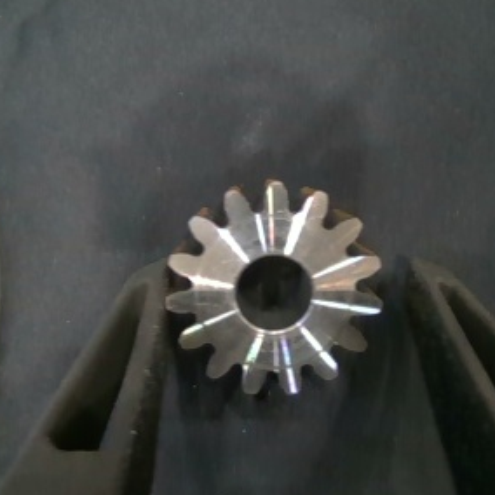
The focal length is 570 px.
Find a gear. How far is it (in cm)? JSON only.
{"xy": [272, 298], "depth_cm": 12.0}
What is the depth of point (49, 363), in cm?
13.8
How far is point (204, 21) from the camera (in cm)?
12.1
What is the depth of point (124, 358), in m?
0.095
